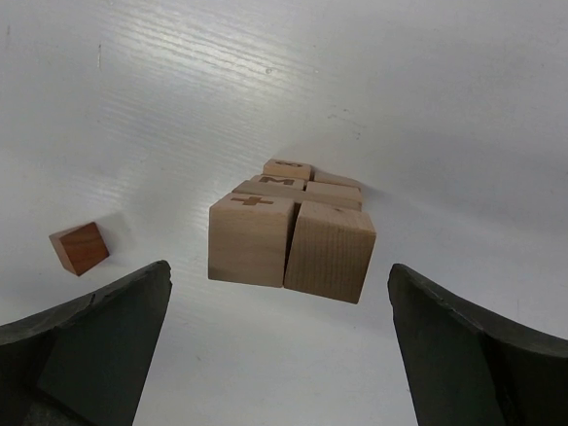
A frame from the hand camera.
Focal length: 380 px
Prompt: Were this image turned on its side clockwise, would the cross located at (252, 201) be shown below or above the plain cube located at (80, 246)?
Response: Below

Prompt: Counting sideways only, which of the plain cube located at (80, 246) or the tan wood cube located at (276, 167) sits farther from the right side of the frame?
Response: The plain cube

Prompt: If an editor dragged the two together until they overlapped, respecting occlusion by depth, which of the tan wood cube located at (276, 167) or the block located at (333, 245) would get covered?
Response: The tan wood cube

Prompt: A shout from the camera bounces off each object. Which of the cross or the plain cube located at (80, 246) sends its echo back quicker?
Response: The cross

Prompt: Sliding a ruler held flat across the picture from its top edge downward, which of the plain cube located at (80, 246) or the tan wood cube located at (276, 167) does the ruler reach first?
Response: The tan wood cube

